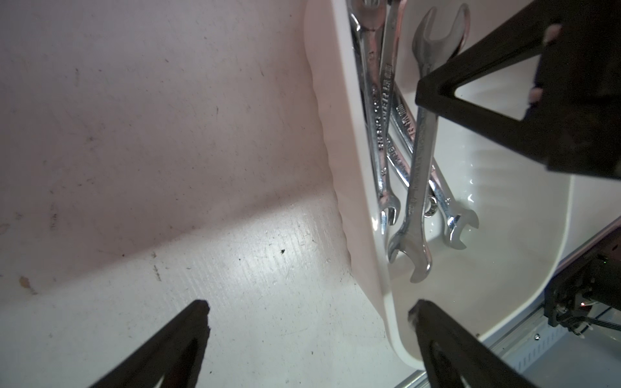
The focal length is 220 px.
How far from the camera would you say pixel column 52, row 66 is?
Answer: I'd say 10.0 centimetres.
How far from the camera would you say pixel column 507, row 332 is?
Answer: I'd say 28.8 centimetres.
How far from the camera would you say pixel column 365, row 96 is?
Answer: I'd say 14.9 centimetres.
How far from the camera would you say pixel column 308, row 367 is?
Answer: I'd say 18.3 centimetres.
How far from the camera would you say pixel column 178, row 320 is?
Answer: I'd say 8.0 centimetres.
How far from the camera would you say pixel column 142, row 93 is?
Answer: I'd say 11.3 centimetres.
